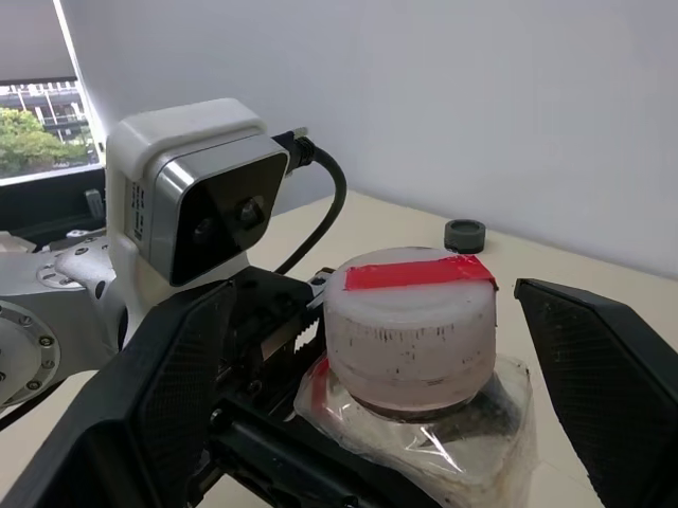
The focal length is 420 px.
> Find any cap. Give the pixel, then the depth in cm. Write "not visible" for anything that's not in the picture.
column 411, row 319, 8cm
